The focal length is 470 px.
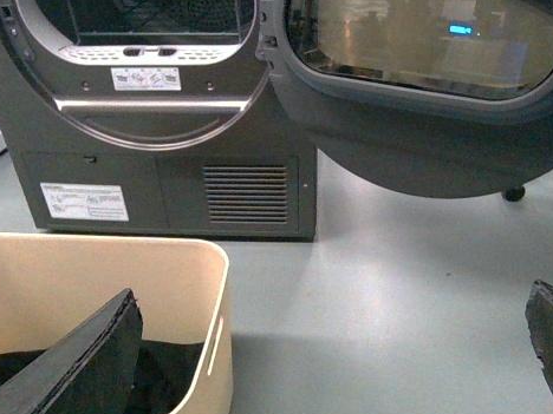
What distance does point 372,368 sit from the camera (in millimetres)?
713

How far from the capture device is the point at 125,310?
0.094 meters

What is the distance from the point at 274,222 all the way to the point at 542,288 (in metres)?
0.880

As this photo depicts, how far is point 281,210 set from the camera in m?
0.958

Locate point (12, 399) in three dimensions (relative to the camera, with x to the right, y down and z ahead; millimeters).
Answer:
(-39, 28, 70)

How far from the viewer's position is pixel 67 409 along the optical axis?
0.074m

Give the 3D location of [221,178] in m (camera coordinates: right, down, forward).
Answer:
(-0.108, -0.056, 0.929)

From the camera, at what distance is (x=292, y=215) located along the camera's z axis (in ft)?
3.158

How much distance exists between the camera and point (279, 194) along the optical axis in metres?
0.938

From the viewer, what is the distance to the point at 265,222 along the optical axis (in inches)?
38.42

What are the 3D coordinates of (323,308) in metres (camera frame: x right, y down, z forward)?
(0.082, 0.177, 0.824)

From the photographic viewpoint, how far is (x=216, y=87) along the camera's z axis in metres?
0.838

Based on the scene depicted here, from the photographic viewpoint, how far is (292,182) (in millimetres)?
921

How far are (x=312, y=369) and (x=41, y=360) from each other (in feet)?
2.221

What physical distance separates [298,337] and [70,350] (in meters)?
0.716

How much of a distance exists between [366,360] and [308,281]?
201 mm
